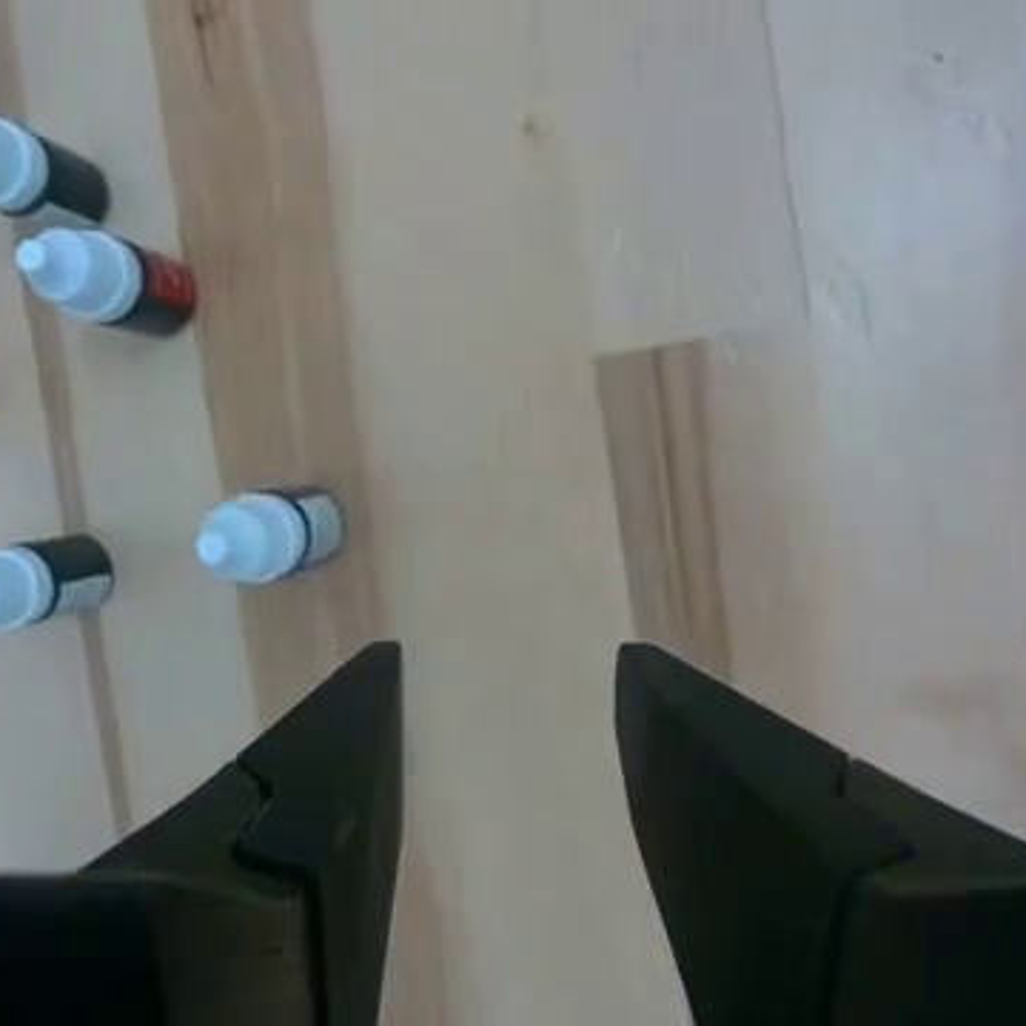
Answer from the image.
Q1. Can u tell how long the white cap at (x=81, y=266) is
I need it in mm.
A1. 25 millimetres

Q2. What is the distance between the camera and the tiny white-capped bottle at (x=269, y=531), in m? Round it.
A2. 0.18 metres

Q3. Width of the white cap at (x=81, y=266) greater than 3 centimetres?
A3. no

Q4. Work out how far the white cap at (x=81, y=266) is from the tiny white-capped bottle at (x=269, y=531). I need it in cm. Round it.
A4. 6 centimetres

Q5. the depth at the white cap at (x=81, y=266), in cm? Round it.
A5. 18 centimetres

